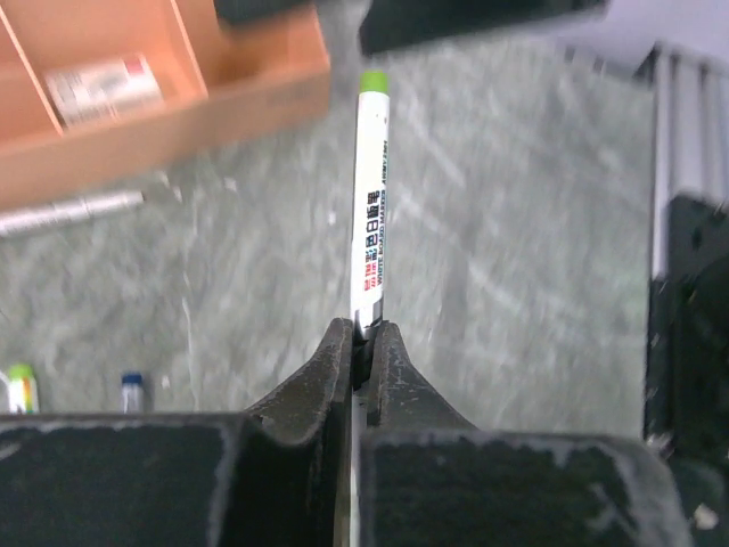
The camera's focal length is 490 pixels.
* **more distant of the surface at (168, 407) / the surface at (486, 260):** surface at (486, 260)
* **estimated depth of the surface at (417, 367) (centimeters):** 27.0
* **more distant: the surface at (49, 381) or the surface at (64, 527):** surface at (49, 381)
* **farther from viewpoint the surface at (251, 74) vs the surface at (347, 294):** surface at (251, 74)
